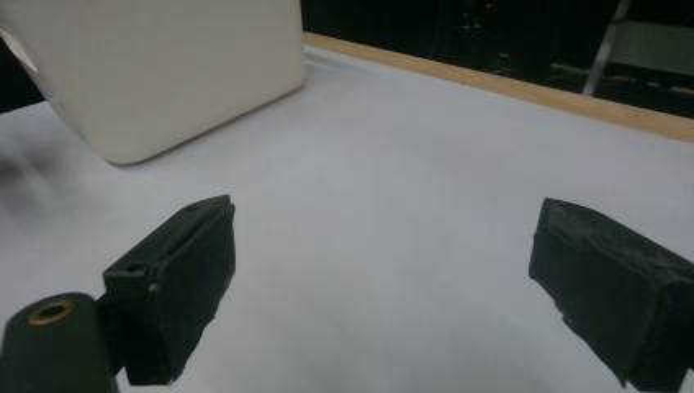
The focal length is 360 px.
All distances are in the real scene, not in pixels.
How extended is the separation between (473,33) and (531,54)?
0.944 feet

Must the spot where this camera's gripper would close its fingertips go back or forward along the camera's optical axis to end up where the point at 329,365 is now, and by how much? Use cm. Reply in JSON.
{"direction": "forward", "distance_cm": 7.1}

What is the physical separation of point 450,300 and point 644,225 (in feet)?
0.506

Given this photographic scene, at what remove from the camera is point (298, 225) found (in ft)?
0.856

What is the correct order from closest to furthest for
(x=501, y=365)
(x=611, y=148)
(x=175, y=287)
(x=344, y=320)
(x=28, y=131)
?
1. (x=175, y=287)
2. (x=501, y=365)
3. (x=344, y=320)
4. (x=611, y=148)
5. (x=28, y=131)

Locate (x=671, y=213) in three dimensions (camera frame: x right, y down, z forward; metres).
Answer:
(0.231, 0.012, 0.250)

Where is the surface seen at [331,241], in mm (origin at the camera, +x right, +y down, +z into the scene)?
(-10, 32, 248)

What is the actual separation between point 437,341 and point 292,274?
0.316ft

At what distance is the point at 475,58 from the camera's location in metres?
1.861

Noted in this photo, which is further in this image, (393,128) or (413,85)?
(413,85)

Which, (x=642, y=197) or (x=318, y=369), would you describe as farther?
(x=642, y=197)

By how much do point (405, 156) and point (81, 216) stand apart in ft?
0.889

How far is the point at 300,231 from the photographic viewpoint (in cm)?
25.6

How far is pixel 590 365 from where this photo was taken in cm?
17.7

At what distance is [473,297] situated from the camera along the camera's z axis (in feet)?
0.686

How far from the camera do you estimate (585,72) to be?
1796 millimetres

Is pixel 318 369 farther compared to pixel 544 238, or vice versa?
pixel 318 369

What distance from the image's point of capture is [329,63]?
497 mm

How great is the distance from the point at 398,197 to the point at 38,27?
274 mm

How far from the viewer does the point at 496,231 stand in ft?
0.810

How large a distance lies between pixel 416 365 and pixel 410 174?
16.0cm

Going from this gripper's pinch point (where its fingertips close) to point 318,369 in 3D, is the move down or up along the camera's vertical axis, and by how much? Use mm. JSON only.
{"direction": "down", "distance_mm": 82}

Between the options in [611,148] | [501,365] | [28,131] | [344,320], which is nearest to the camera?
[501,365]

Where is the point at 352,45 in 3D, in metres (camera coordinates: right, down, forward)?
(0.011, -0.261, 0.614)

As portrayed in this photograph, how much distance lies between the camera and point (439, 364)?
18.1cm

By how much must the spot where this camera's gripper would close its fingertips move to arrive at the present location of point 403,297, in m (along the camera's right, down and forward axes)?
(0.025, 0.054, 0.099)

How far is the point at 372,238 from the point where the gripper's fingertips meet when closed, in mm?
138
